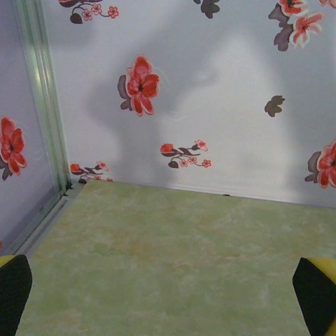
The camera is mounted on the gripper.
Who's farther from the camera here, the point at <79, 263> or the metal post near <48, 105>? Answer in a sentence.
Comparing how far the point at <79, 263> and the metal post near <48, 105> are from the camera, the farther is the metal post near <48, 105>.
The point at <168, 187> or the point at <40, 66>: which one is farther away from the camera? Answer in a sentence.
Of the point at <168, 187> and the point at <40, 66>, the one farther from the camera is the point at <168, 187>.
Tell me which of the point at <273, 87> and the point at <41, 179> is more distant from the lens. Answer in a sentence.
In terms of distance to the camera, between the point at <273, 87> and the point at <41, 179> the larger belongs to the point at <41, 179>.
Calculate the distance from the point at <250, 301> to the metal post near <48, 105>. Report lengths in metres. Reply in plain English.
Straight-line distance, the point at <250, 301> to the metal post near <48, 105>: 0.540 meters.
Camera-to-point at <250, 301> range in metres? Answer in a sentence.
In this image, the depth of the point at <250, 301> is roughly 0.416 meters.
Depth estimate for the point at <186, 304>, please. Report lengths in metres. Answer in a sentence.
The point at <186, 304> has a depth from the camera of 0.408 meters.
